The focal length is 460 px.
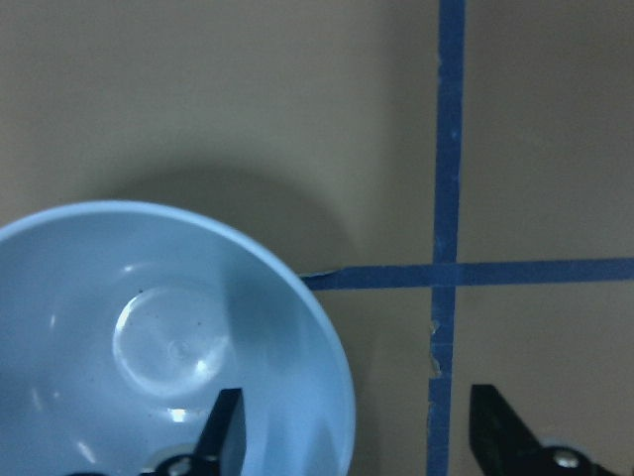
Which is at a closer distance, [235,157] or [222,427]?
[222,427]

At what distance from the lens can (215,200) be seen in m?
0.19

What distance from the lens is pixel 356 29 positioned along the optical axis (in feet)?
0.56

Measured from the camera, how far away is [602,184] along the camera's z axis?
191 mm

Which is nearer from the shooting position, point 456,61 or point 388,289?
point 456,61

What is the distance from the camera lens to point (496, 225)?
0.19 m

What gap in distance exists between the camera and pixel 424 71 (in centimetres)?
17.6

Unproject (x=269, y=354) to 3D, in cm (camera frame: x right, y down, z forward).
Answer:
(-2.3, 4.8, 19.0)

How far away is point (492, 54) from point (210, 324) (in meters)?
0.15

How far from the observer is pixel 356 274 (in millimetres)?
194

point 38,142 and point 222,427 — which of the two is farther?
point 38,142

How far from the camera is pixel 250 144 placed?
0.18m

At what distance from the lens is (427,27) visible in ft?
0.56

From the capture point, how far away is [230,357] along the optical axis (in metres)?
0.20

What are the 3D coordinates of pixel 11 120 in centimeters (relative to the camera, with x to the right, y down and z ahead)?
(-12.0, -4.4, 17.6)

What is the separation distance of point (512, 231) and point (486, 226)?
1.1 centimetres

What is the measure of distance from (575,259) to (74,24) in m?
0.22

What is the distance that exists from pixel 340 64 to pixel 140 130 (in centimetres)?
8.1

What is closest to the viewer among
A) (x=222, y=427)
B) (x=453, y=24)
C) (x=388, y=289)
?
(x=222, y=427)

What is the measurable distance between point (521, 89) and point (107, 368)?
201 mm

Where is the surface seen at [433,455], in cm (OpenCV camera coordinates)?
(5.0, 10.1, 21.4)

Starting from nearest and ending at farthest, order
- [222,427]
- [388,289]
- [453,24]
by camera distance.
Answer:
[222,427]
[453,24]
[388,289]

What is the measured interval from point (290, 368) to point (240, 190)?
2.90 inches
